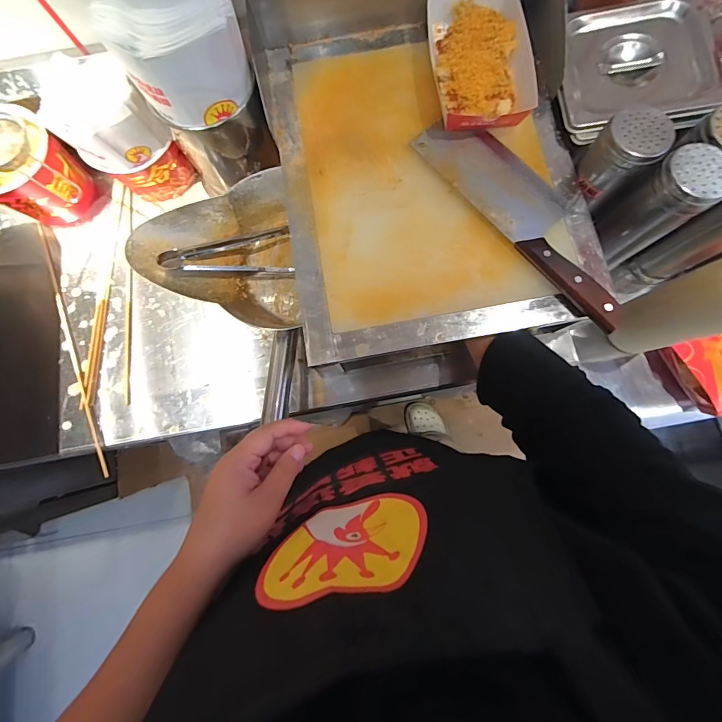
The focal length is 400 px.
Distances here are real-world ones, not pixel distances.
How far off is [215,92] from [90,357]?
0.393m

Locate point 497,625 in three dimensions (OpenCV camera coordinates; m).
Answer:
(0.062, 0.117, 0.192)

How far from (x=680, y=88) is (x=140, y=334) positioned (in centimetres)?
75.3

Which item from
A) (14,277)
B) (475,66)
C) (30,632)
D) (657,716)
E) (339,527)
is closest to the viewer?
(657,716)

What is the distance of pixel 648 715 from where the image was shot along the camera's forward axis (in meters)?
0.151

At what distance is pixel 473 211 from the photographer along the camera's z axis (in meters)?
0.425

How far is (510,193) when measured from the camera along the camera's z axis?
424mm

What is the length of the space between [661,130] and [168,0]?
477 mm

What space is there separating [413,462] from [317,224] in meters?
0.276

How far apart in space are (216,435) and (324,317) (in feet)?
1.752

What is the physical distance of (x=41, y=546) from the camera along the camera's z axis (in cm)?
132.3

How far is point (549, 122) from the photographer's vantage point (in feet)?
1.460

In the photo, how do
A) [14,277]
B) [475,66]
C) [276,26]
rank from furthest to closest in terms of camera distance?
[14,277] > [276,26] > [475,66]

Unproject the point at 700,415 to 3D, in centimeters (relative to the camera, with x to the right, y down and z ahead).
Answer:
(42.9, 6.4, 49.8)

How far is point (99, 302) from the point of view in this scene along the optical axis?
574 millimetres

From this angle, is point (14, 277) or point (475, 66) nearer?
point (475, 66)

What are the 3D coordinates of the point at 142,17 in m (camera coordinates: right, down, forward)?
(-0.200, -0.316, 0.336)

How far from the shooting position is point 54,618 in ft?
4.360

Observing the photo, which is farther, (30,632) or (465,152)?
(30,632)

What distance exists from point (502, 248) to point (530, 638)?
1.138 feet

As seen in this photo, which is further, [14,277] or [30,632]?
[30,632]

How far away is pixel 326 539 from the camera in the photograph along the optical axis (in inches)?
11.37

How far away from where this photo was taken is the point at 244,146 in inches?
19.17
